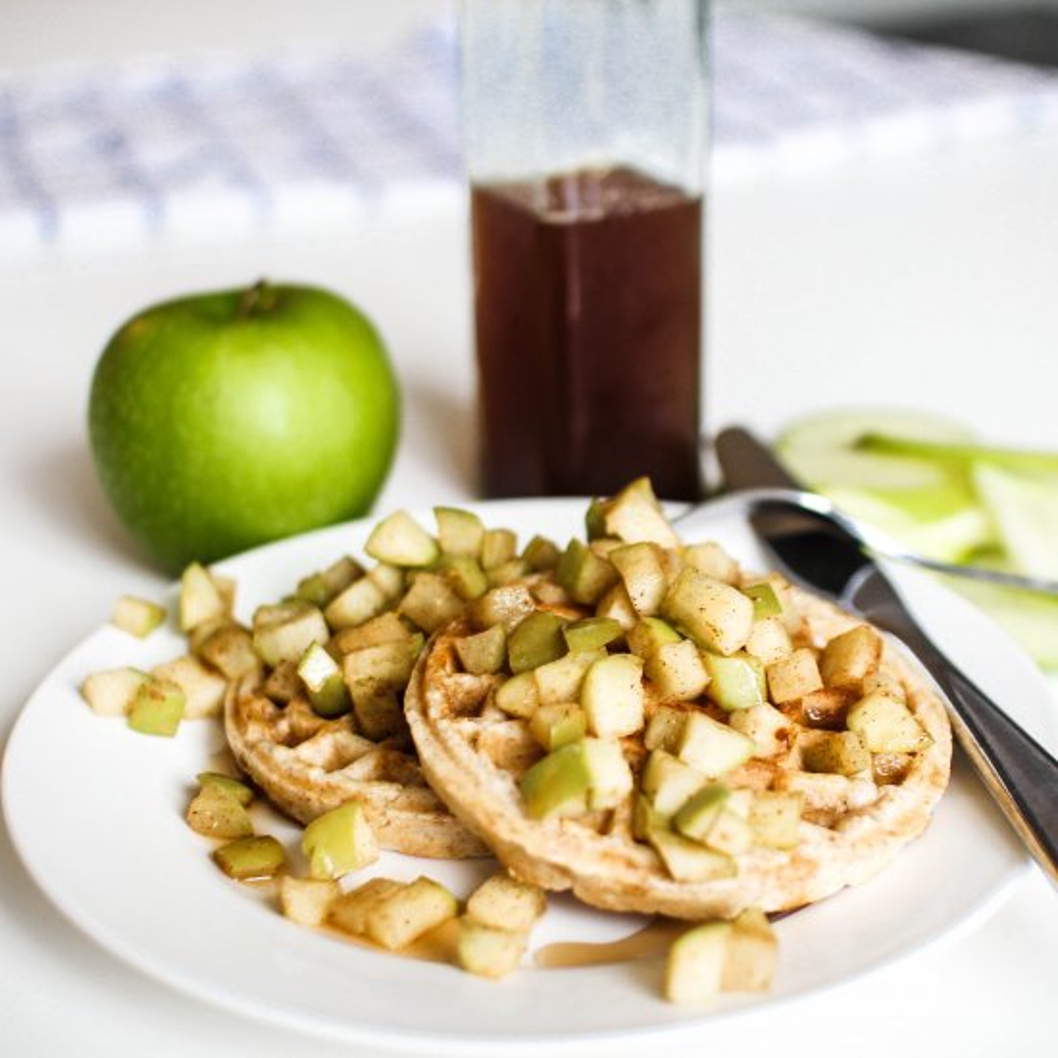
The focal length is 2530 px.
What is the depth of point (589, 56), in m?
0.640
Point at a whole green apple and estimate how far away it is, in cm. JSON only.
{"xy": [243, 418], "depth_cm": 62.3}
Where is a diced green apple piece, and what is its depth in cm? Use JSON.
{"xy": [410, 912], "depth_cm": 46.6}
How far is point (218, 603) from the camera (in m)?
0.581
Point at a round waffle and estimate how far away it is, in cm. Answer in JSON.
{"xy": [610, 843], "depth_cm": 46.5}
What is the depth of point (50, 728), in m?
0.527
